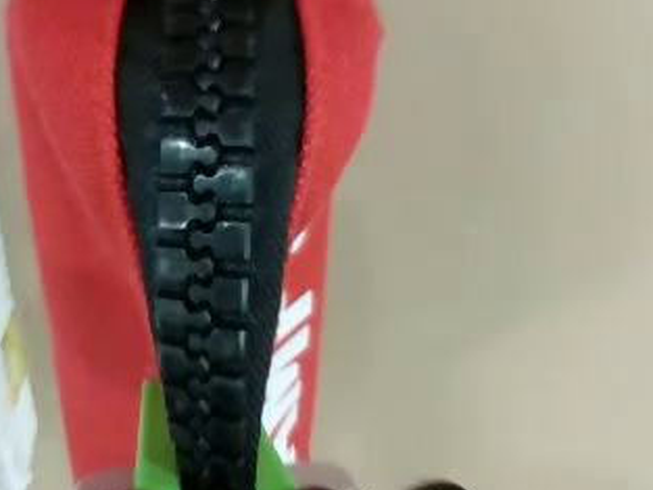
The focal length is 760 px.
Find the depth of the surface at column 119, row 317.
15.0 centimetres
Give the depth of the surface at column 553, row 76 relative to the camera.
35.0 centimetres
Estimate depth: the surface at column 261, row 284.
10.2 centimetres
